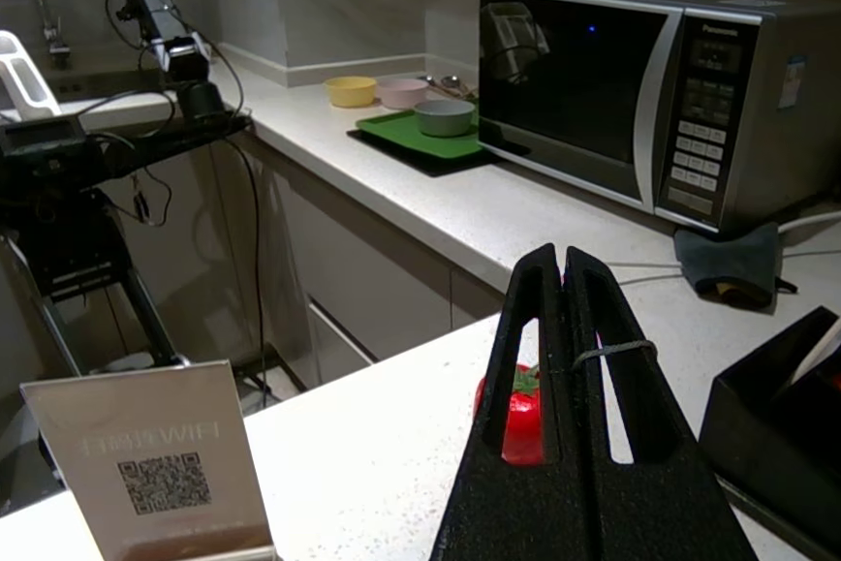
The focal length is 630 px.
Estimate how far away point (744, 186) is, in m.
0.759
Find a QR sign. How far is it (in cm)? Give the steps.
Location: (159, 467)
Endpoints: (76, 503), (252, 460)
Apparent span = √((252 - 76)² + (503 - 460)²) = 181 px
Real span ≈ 10.1 cm
Depth = focal length · real span / apparent span = 630 · 10.1 / 181 = 35.2 cm
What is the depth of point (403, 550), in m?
0.424
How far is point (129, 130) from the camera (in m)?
1.219
